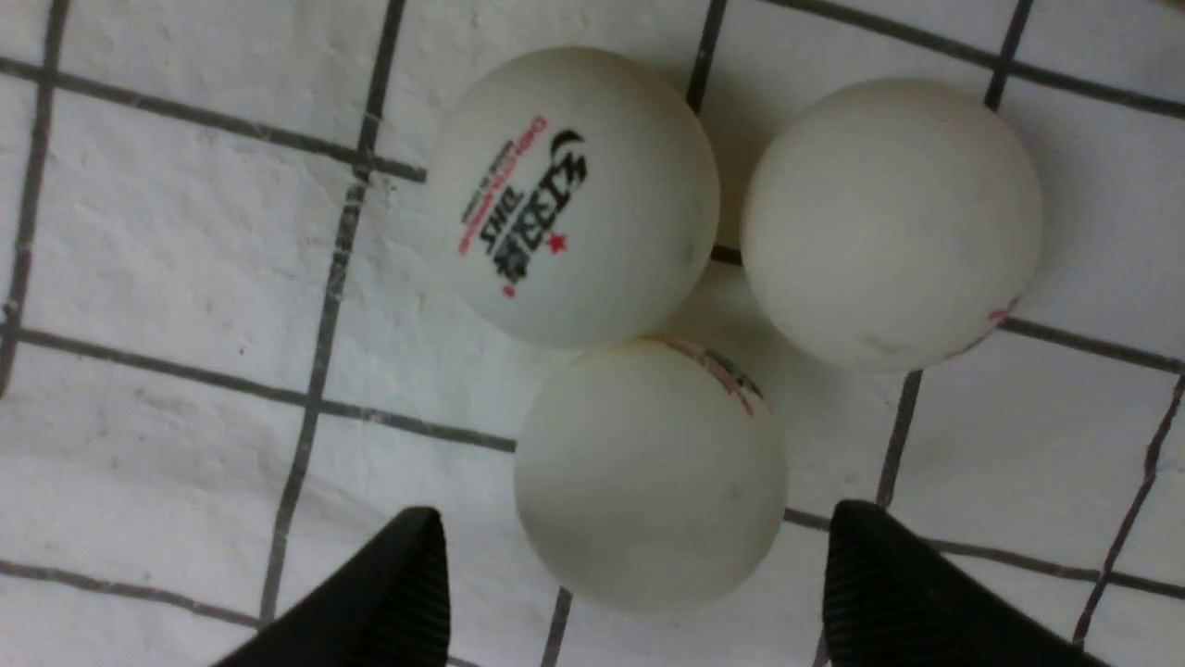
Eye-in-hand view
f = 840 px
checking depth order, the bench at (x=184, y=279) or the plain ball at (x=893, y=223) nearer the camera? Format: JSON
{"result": "plain ball"}
